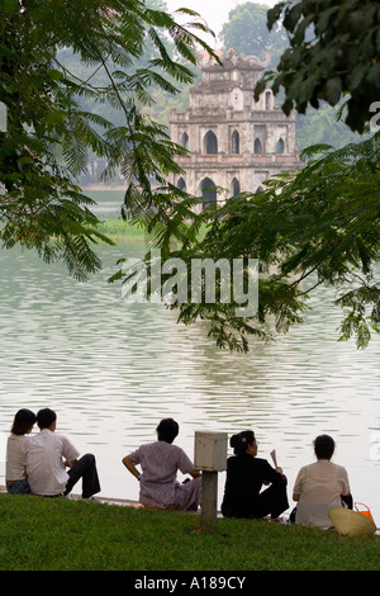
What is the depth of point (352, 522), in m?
10.97
